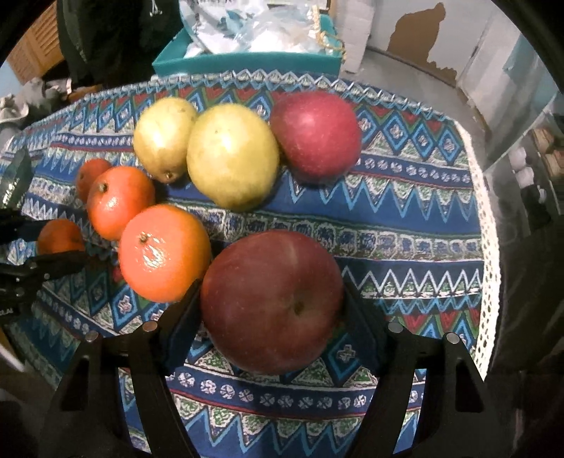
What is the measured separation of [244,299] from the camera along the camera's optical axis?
0.256 ft

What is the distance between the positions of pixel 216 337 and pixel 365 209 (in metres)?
0.15

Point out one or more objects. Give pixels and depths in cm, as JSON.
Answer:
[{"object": "red apple", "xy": [271, 302], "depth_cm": 7.7}, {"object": "pears", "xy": [232, 156], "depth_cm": 12.5}]

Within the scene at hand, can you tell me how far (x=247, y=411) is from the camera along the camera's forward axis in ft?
0.37

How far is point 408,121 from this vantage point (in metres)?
0.18

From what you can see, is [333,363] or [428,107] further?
[428,107]

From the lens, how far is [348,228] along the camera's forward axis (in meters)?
0.17

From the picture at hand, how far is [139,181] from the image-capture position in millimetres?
139

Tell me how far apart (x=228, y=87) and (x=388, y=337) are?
25.3cm

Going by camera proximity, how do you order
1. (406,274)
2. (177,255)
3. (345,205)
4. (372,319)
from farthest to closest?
(345,205), (406,274), (177,255), (372,319)

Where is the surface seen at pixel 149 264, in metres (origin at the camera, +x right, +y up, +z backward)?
(-0.070, -0.021, -0.109)

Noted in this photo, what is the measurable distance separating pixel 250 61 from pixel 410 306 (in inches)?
15.65

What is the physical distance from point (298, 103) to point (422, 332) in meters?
0.20

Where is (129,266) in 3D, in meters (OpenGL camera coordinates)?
(-0.088, -0.023, -0.111)

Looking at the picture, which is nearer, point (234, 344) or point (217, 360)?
point (234, 344)

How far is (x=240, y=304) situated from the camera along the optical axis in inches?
3.07

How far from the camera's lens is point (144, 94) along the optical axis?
0.20 metres

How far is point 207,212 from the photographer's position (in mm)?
175
